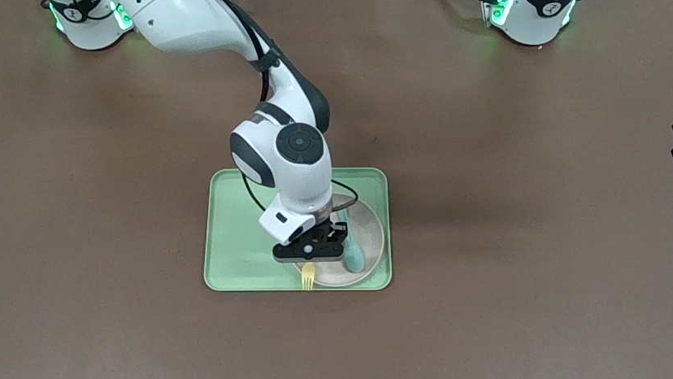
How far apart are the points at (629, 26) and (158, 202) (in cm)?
119.8
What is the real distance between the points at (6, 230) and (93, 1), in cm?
53.7
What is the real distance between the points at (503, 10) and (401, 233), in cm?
61.1
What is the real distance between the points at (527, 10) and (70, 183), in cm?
109.6
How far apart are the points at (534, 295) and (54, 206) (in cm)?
102.5
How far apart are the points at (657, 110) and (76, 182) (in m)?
1.32
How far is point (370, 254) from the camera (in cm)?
108.9
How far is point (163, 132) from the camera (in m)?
1.22
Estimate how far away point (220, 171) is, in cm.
118.3
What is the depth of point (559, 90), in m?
1.24
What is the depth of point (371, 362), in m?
1.03
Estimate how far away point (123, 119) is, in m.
1.24
